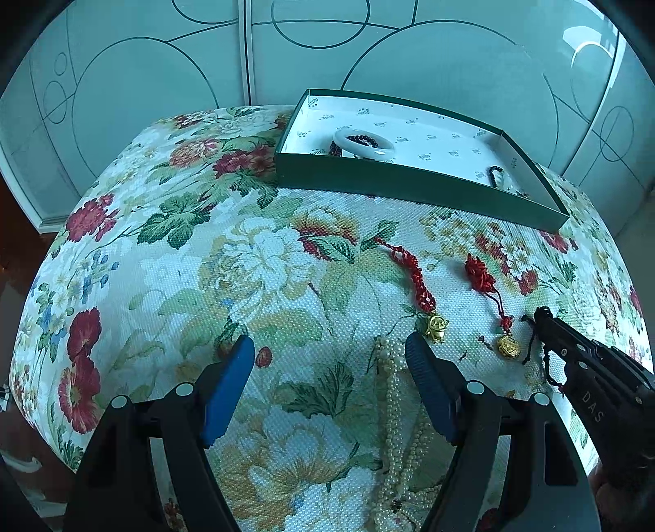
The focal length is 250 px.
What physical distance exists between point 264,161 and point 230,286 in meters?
0.146

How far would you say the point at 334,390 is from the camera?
0.409 feet

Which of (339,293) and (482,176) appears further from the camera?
(482,176)

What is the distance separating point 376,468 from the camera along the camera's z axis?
0.101 m

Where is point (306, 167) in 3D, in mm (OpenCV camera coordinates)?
(-19, -85, 188)

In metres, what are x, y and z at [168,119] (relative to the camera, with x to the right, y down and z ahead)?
(-0.286, -0.272, 0.311)

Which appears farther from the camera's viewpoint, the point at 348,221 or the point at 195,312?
the point at 348,221

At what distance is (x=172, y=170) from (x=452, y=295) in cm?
30.4

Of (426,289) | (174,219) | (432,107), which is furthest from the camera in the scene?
(432,107)

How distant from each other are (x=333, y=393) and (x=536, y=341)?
0.162m

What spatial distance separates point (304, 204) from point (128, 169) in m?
0.264

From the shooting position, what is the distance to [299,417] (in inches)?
4.54

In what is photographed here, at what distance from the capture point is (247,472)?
9.5cm

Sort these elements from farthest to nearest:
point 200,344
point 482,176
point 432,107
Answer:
point 432,107, point 482,176, point 200,344

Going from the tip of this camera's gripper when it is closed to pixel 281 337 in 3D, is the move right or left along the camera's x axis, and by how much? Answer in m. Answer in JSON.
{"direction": "left", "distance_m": 0.028}

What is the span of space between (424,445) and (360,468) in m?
0.037

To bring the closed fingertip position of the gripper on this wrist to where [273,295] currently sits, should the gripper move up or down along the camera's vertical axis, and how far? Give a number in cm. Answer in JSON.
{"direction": "up", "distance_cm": 2.1}

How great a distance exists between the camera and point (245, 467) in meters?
0.097

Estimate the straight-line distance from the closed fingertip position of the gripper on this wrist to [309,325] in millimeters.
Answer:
19

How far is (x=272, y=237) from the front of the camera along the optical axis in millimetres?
178

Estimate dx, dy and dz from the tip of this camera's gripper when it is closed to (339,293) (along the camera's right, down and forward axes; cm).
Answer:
(0.6, -2.2, 2.6)

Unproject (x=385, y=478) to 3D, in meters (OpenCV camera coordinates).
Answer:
(0.029, 0.108, 0.098)

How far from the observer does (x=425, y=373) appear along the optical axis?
0.281ft

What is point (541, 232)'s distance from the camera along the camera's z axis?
214 mm

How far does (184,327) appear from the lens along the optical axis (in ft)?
0.447

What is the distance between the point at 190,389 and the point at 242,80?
467mm
